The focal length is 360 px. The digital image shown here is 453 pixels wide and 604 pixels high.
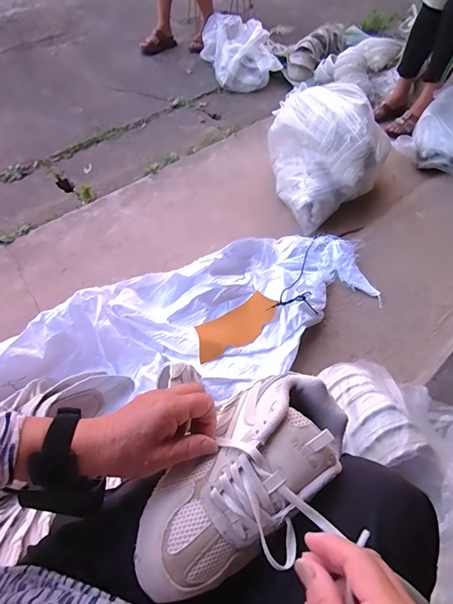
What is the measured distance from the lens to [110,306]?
0.91 metres

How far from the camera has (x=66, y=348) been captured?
34.80 inches

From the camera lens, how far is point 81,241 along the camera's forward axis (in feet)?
3.92

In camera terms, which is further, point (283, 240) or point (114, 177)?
point (114, 177)

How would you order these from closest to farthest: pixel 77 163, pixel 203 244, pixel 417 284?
pixel 417 284 < pixel 203 244 < pixel 77 163

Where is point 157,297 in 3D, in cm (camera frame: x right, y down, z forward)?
(-19.7, -1.3, 101.9)

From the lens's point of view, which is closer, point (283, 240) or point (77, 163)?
point (283, 240)

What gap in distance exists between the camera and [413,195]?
1.30m

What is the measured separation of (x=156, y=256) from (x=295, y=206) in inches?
19.12

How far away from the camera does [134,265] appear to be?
1.13 metres

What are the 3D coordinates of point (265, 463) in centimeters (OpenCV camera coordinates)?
(3.5, 14.4, 31.8)

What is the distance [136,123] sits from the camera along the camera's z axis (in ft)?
5.89

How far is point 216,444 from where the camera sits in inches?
13.49

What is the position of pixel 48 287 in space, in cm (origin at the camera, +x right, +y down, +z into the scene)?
(-53.8, -4.2, 107.6)

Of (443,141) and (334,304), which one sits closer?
(334,304)

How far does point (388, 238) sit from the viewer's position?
1.14m

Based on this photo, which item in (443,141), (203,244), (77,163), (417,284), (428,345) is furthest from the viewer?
(77,163)

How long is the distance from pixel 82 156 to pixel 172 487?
1.67 meters

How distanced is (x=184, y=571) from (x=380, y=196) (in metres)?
1.35

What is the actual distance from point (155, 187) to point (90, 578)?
131.5cm

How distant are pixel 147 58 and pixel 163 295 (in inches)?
81.12

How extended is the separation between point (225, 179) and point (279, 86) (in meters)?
1.08

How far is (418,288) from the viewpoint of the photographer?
1.02 metres
